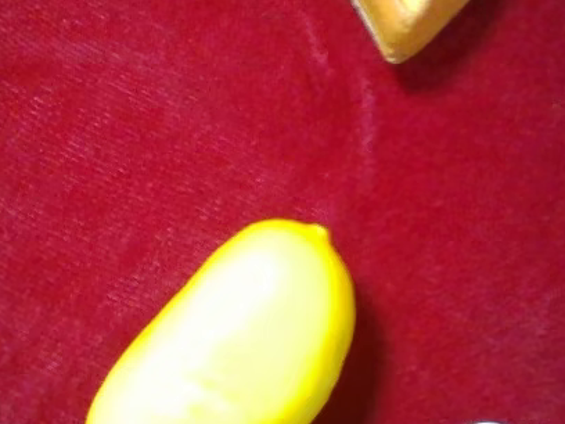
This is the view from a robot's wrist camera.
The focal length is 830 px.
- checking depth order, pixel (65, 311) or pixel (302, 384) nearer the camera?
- Pixel (302, 384)
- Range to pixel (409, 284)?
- 31.0 cm
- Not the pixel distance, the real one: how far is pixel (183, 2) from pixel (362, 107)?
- 8.4 cm
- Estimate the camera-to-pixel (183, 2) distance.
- 33.6 cm
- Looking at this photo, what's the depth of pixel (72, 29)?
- 33.7 cm
